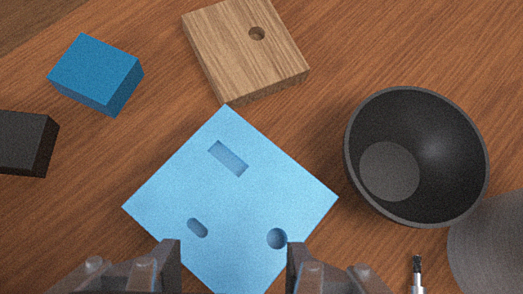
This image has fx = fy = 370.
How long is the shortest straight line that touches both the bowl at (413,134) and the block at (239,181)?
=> 1.4 centimeters
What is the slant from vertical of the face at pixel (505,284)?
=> 0 degrees
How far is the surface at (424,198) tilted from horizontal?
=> 51 degrees
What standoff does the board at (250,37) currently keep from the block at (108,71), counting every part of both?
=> 4.0 centimeters
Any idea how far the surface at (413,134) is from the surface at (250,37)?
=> 13.2 centimeters
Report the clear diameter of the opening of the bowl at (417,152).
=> 8.3 centimeters
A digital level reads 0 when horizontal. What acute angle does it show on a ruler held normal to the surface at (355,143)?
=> 34 degrees
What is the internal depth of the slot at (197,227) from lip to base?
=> 0.7 centimeters
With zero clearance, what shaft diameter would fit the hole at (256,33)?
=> 1.2 centimeters
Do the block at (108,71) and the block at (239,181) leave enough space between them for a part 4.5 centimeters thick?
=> yes
